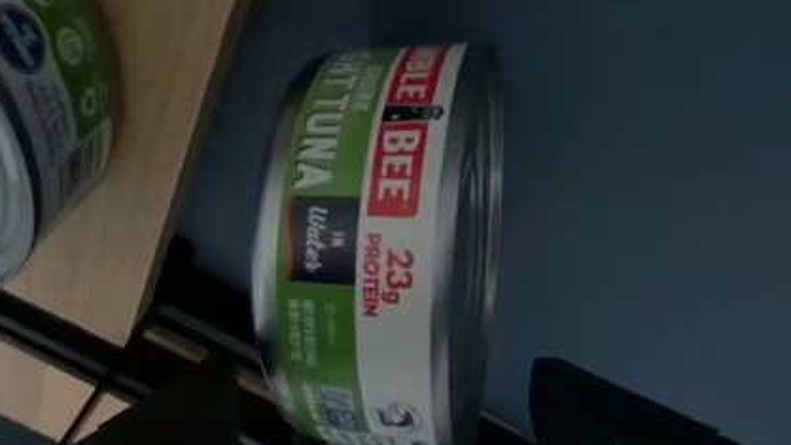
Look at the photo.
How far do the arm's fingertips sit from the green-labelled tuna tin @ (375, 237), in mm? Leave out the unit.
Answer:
30
